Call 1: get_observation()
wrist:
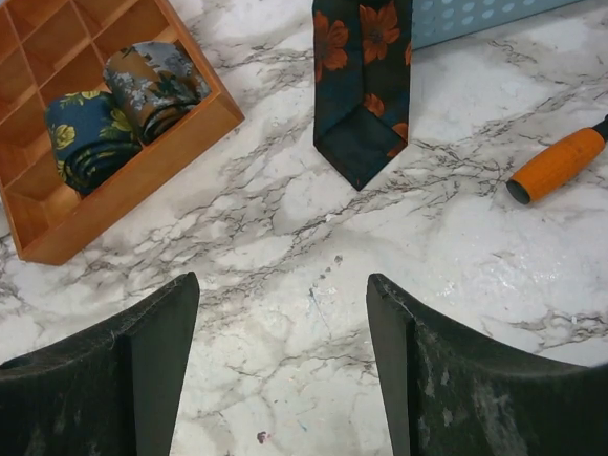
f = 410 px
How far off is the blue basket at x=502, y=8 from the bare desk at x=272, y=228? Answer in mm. The distance is about 254 millimetres.
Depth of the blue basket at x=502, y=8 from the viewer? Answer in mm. It's about 319 millimetres away.
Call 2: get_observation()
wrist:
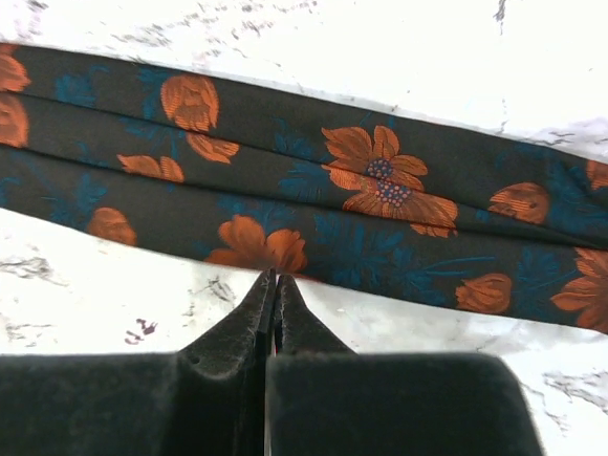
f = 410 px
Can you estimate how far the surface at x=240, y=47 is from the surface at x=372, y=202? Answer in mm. approx 75 millimetres
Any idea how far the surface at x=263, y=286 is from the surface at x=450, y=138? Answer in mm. Estimated: 83 millimetres.
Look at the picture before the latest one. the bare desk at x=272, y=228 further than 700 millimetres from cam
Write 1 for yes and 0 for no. 0
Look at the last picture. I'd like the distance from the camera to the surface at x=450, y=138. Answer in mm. Approximately 146 millimetres.
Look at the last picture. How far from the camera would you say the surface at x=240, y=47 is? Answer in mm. About 148 millimetres.
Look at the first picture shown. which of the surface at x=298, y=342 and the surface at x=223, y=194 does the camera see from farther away The surface at x=223, y=194 lies farther out.
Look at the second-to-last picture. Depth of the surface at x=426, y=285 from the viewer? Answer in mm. 312 millimetres or so.
